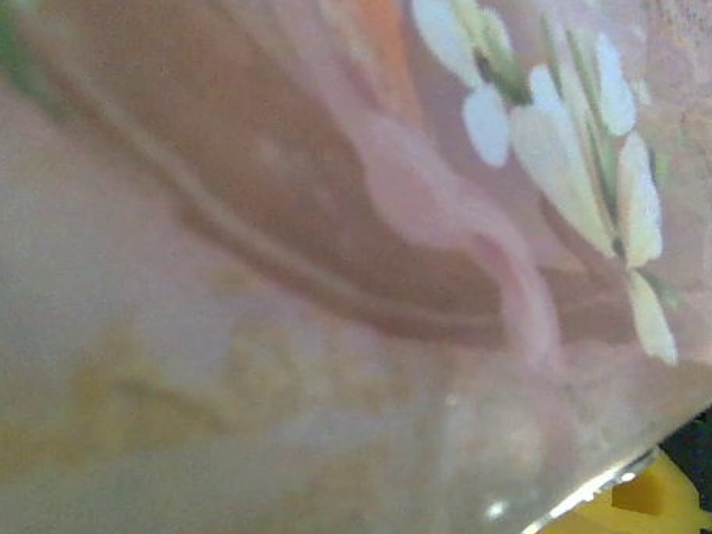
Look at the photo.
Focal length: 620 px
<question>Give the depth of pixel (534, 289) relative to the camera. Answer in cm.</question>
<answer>7.6 cm</answer>
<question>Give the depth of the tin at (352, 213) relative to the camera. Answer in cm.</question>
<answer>5.9 cm</answer>
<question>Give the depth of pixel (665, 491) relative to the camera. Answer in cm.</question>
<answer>12.4 cm</answer>
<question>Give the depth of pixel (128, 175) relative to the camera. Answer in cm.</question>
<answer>4.6 cm</answer>
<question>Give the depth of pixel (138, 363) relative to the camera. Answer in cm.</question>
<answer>4.5 cm</answer>
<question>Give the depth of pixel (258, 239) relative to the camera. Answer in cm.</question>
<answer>5.2 cm</answer>
